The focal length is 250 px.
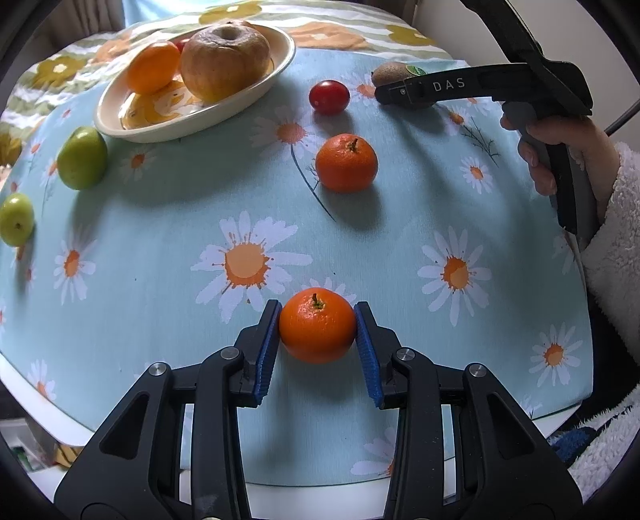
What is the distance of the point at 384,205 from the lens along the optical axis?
15.8 cm

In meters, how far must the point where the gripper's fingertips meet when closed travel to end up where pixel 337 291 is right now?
0.015

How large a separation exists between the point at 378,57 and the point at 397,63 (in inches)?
3.25

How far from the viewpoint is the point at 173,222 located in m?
0.141

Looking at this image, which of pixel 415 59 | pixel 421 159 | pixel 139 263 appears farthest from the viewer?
pixel 415 59

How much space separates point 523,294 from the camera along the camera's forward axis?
5.75 inches

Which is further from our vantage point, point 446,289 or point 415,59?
point 415,59

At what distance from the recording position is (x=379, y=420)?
111 millimetres

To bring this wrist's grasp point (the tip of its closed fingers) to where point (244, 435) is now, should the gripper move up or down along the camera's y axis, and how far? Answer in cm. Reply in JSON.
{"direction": "down", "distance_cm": 7.1}

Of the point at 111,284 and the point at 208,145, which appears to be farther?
the point at 208,145

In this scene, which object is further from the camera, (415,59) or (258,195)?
(415,59)

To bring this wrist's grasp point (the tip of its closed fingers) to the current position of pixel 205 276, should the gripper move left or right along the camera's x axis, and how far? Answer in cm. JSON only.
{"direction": "left", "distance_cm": 6.6}

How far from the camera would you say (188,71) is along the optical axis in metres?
0.122

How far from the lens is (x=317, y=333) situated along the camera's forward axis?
0.322ft

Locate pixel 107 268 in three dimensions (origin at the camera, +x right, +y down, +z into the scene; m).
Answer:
(-0.148, 0.017, 0.124)

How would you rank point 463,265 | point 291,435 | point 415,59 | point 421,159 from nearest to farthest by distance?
point 291,435 → point 463,265 → point 421,159 → point 415,59

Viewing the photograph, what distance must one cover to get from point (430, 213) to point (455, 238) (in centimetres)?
2.5

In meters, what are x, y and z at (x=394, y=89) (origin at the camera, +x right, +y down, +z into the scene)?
(0.062, -0.128, 0.168)

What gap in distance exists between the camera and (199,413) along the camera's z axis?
0.164 feet

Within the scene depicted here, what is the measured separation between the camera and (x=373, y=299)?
137 mm

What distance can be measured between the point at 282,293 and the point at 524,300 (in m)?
0.188

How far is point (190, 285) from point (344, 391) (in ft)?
0.348

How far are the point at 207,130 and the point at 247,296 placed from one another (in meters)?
0.135

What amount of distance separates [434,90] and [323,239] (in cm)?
12.0

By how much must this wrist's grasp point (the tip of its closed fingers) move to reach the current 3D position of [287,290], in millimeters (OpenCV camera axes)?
(-17, -9, 3)

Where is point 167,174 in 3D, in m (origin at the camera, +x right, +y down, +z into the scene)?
(-0.111, -0.052, 0.152)

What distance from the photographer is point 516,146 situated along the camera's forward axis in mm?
196
